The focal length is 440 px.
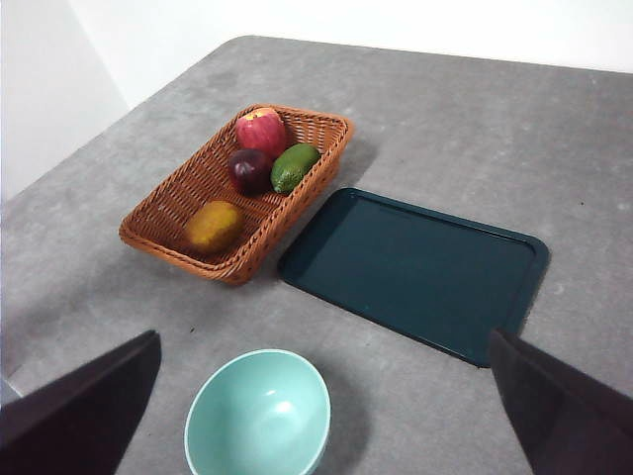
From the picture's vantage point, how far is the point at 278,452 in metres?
0.386

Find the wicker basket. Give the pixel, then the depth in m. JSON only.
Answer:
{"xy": [168, 229], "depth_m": 0.590}

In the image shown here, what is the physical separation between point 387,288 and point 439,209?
5.23 inches

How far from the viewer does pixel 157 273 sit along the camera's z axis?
22.22 inches

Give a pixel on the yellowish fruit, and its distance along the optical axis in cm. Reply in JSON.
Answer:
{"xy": [214, 227], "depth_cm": 52.5}

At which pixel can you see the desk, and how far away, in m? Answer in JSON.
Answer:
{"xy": [475, 119], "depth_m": 0.646}

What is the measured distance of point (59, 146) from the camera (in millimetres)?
1366

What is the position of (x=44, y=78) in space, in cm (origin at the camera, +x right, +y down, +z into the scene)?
(-79.0, -44.4, 126.0)

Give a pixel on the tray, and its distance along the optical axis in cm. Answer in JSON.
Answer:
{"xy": [415, 272], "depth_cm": 48.2}

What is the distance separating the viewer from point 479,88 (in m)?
0.694

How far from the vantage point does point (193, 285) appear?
54.0 cm

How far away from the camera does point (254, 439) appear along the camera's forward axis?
395mm

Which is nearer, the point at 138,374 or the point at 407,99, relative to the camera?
the point at 138,374

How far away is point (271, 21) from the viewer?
940mm

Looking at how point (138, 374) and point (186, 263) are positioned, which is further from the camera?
point (186, 263)

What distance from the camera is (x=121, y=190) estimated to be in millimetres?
701

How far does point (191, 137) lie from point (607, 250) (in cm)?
63.0

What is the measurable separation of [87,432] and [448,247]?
0.446m

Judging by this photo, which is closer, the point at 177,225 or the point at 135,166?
the point at 177,225

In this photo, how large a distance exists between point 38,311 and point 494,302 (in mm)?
540

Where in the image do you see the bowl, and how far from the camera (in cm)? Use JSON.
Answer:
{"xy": [257, 415], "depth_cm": 40.7}

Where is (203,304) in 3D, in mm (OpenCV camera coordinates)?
(-141, 79, 518)
